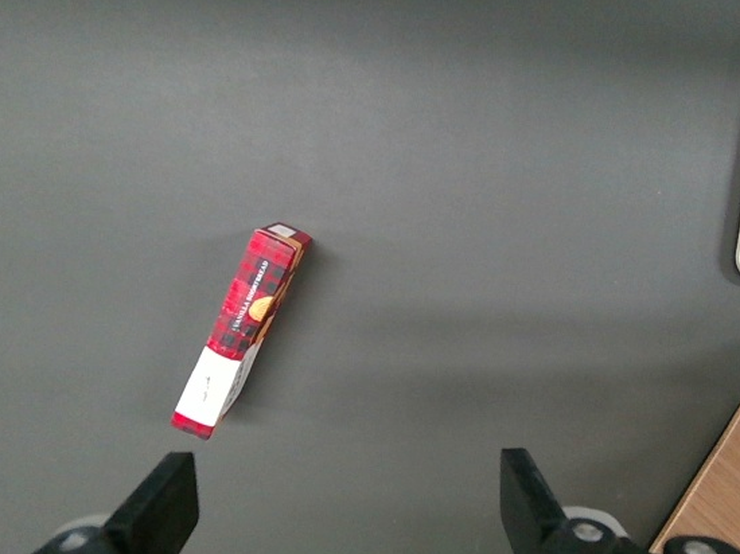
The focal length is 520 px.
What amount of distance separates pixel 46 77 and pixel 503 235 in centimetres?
49.3

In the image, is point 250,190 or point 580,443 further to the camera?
point 580,443

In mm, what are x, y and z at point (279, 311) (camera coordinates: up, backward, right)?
(-38, -583, -101)

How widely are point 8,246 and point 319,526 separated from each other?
0.461 metres

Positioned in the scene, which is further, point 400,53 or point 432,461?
point 432,461

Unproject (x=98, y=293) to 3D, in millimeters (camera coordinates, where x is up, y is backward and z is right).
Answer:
(-18, -564, -290)

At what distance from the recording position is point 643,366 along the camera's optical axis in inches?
22.58

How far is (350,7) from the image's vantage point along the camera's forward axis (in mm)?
520

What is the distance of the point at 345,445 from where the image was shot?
0.593 meters

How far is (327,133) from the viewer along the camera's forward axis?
0.538 metres

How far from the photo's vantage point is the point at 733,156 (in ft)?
1.769

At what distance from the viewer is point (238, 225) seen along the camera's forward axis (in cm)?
55.2

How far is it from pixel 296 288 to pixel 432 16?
0.309m

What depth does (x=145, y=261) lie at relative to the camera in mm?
558

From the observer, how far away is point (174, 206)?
1.802ft

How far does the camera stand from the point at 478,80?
20.79 inches

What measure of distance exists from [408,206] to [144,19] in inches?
12.61

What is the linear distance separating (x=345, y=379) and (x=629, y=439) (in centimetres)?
33.5

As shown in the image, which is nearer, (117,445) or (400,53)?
(400,53)

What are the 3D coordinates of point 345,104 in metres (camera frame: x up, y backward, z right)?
(0.176, -0.534, -0.025)

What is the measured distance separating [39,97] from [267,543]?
0.547 m
